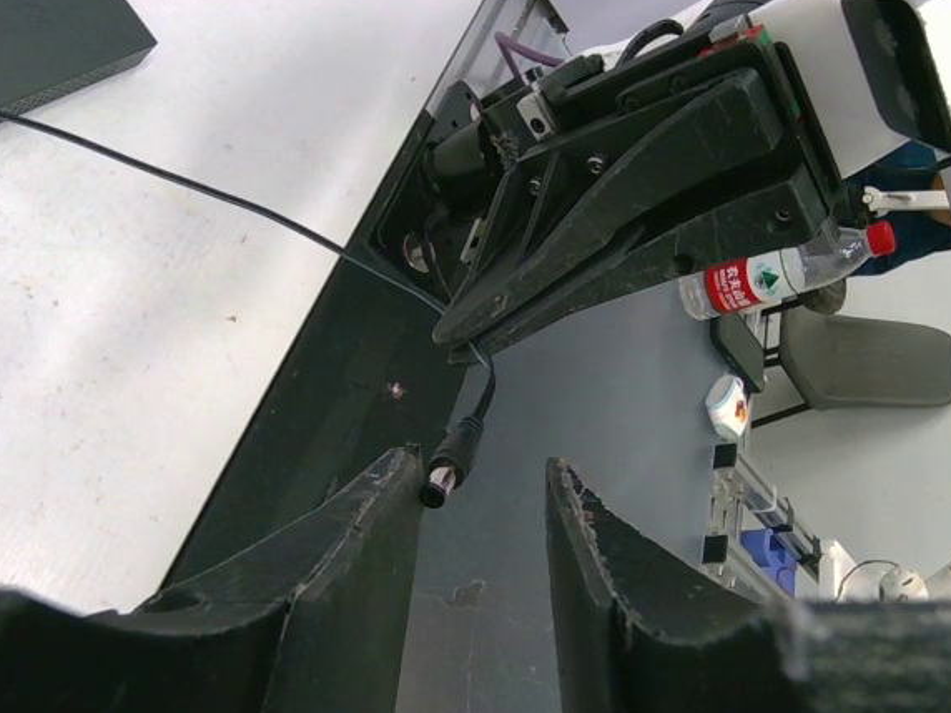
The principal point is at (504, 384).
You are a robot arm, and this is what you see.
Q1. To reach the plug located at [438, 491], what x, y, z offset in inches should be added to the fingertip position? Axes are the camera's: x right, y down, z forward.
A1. (-0.3, 0.2, 0.0)

